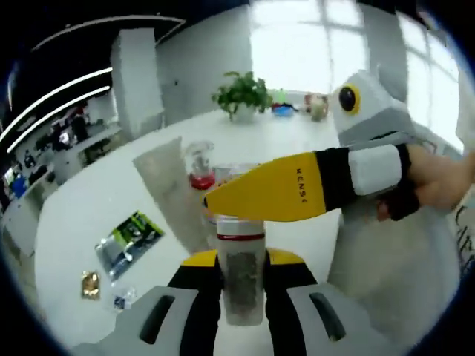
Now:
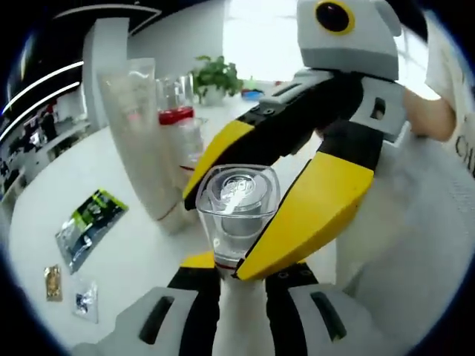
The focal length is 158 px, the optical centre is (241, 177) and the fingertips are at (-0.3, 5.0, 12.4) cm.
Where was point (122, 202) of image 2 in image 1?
[159, 227]
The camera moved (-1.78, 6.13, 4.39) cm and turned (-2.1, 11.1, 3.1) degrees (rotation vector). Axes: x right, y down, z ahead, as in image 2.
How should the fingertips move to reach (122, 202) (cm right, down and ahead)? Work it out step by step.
In image 1: (159, 227)
Lens distortion: too large to triangulate
Estimated depth: about 20.8 cm
Right of the camera: about -19.8 cm
Down from the camera: about 4.1 cm
From the fingertips = (right, down, depth) - fingertips = (-19.8, 4.1, 20.8) - (-0.3, 5.0, 12.4) = (-19.5, -0.9, 8.4) cm
Would the fingertips close on that exact spot? no
